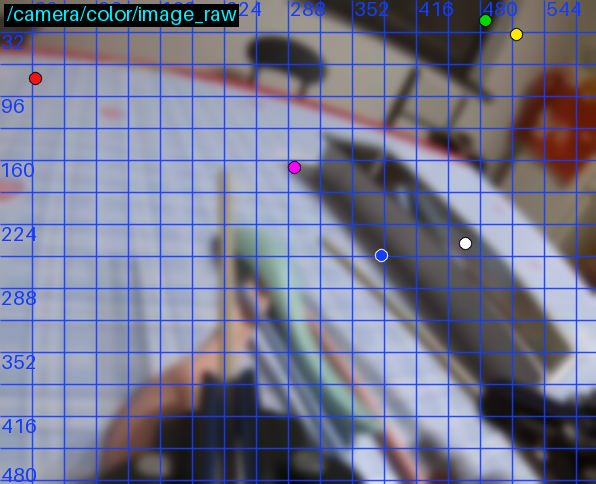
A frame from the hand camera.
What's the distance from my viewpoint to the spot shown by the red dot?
0.349 metres.
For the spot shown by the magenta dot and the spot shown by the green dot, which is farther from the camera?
The spot shown by the green dot.
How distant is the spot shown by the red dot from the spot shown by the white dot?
0.463 metres.
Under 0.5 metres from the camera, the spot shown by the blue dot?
Yes.
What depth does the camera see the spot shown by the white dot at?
0.359 metres.
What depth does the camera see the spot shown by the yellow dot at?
1.616 metres.
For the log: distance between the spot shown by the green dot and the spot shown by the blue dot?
1.957 metres.
